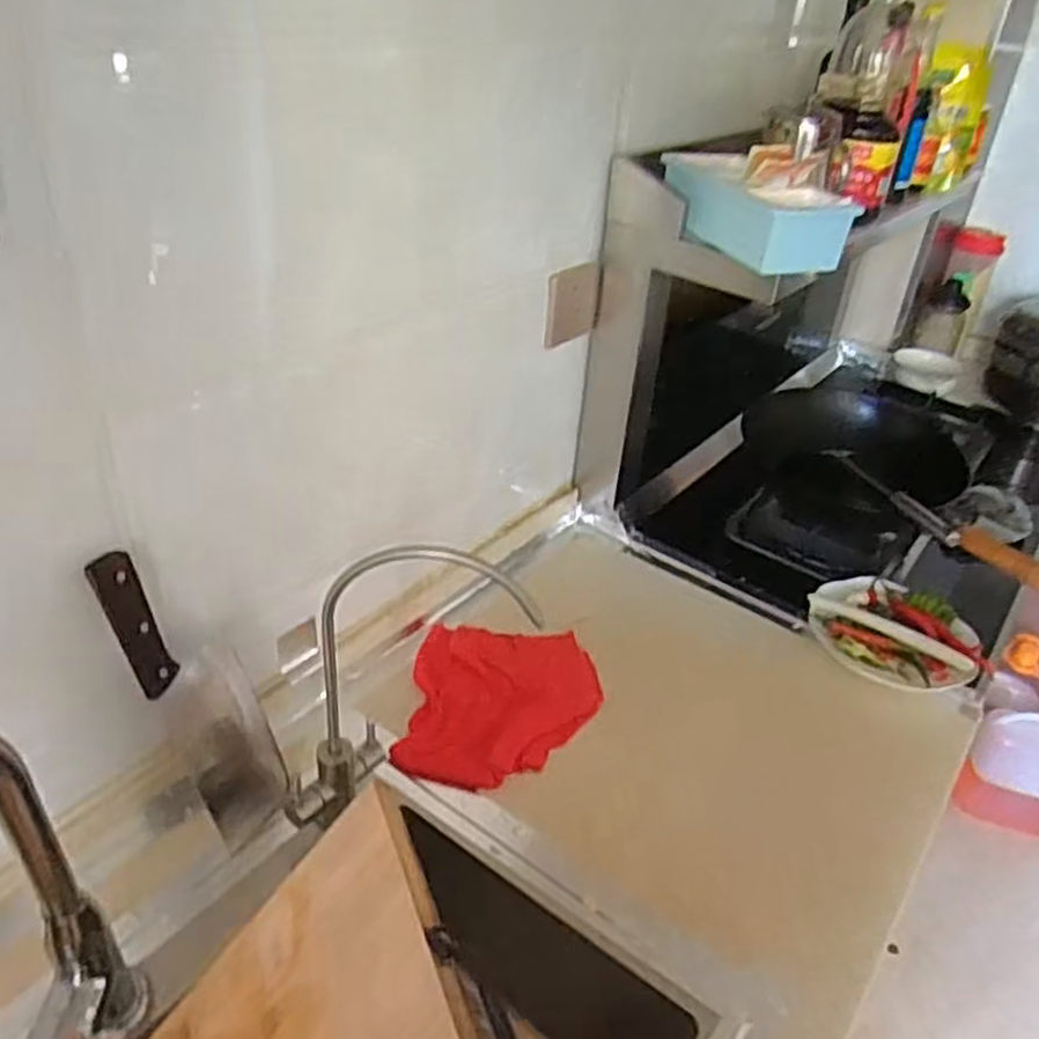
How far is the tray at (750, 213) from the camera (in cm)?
97.2
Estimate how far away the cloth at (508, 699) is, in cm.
93.2
